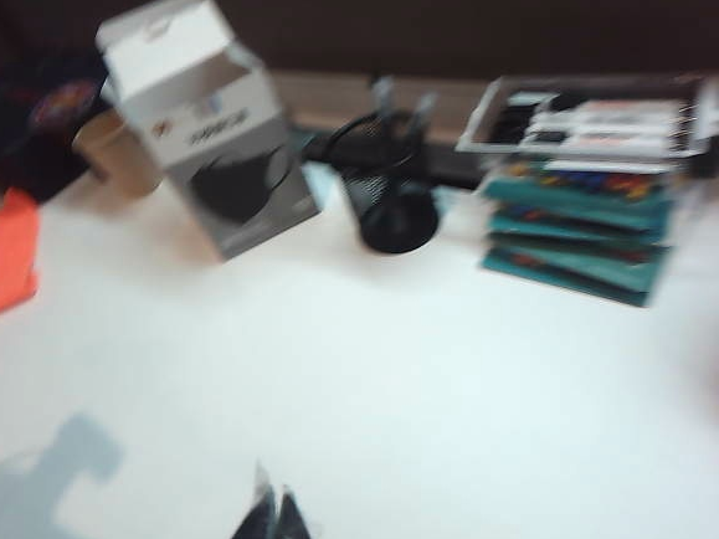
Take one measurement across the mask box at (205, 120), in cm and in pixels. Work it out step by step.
Physical span ≈ 12.2 cm
Edges: (156, 157), (267, 76)
Apparent span = √((267 - 156)² + (157 - 76)²) = 137 px
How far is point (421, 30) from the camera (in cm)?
59.4
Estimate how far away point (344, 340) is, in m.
0.476
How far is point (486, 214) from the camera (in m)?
0.523
